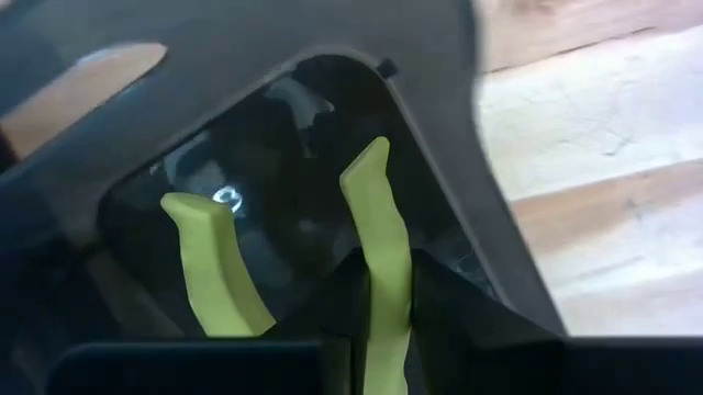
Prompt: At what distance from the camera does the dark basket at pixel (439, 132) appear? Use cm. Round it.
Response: 12 centimetres

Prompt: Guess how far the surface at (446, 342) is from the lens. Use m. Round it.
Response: 0.07 metres

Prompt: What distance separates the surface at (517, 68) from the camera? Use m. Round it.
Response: 0.12 metres

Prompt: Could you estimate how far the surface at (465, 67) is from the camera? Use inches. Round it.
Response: 5 inches

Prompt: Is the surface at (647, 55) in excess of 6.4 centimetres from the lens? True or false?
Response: true

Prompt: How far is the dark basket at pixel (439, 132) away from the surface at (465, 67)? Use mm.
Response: 22 millimetres

